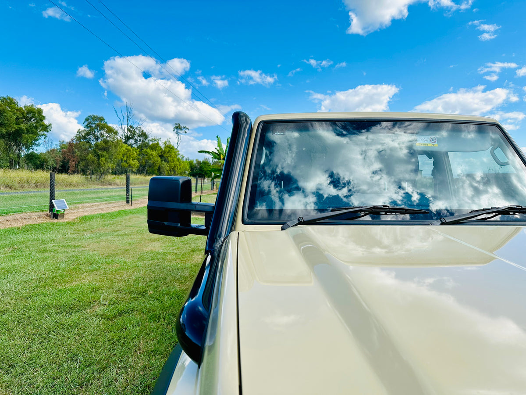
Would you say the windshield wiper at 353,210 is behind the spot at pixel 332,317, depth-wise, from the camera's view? Yes.
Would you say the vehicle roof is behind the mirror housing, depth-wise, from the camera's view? Yes.
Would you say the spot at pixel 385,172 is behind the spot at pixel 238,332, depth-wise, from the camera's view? Yes.
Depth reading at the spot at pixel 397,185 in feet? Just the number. 6.0
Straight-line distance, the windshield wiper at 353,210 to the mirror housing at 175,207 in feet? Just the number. 2.7
